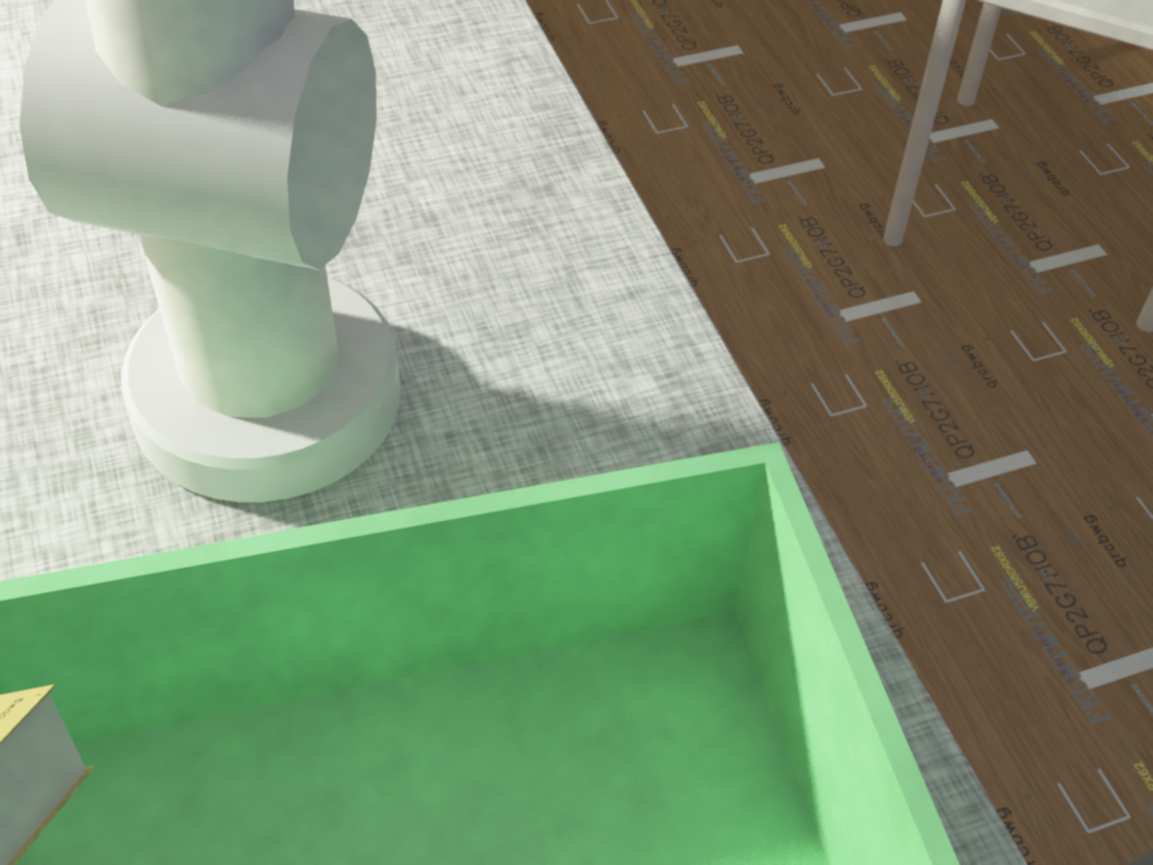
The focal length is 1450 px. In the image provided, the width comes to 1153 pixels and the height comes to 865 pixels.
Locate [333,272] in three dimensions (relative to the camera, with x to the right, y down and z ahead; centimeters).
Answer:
(-14.3, -9.5, 85.6)

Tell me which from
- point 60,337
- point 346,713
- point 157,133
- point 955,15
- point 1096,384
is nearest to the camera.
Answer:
point 157,133

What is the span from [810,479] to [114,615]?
137.7 cm

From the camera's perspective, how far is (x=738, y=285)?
2100mm

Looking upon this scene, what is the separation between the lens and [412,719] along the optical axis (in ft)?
2.19

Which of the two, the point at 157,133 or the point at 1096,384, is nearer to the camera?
the point at 157,133

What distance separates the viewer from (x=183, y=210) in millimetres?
611

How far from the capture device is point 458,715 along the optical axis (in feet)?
2.19

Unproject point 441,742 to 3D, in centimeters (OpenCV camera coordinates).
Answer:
(-6.1, 14.1, 65.9)

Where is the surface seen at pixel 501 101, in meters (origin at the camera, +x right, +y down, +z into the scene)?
(-0.050, -0.220, 0.963)

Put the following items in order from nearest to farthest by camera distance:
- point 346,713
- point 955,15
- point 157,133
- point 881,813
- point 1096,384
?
1. point 881,813
2. point 157,133
3. point 346,713
4. point 955,15
5. point 1096,384

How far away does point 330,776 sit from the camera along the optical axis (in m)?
0.65

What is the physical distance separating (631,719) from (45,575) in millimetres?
265

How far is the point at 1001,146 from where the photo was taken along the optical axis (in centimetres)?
231.7

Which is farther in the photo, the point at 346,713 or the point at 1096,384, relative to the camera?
the point at 1096,384

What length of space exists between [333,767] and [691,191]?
168.8 centimetres

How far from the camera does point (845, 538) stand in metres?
1.82

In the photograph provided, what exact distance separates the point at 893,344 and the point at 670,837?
1.49m

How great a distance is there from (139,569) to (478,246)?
360mm

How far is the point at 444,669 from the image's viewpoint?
0.68m

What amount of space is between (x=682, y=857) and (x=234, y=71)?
1.248ft

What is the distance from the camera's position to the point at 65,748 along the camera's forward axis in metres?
0.49
